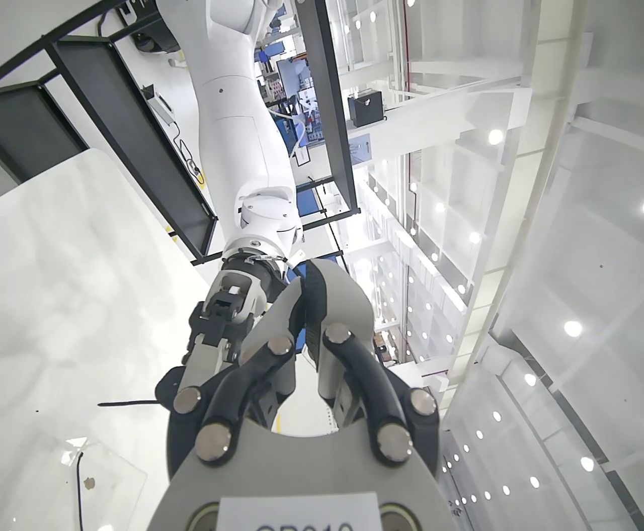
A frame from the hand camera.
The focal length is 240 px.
The spot at pixel x=460, y=103 has a depth from the camera of 8.3 feet.
From the lens, the spot at pixel x=379, y=400 is about 0.2 feet away.
The spot at pixel x=367, y=186 is more remote from the camera than the spot at pixel x=324, y=66 by 16.6 feet.
The depth of the spot at pixel x=513, y=303 is 10.5 feet.
The camera's distance to the spot at pixel x=434, y=95 comes out to 8.2 feet.
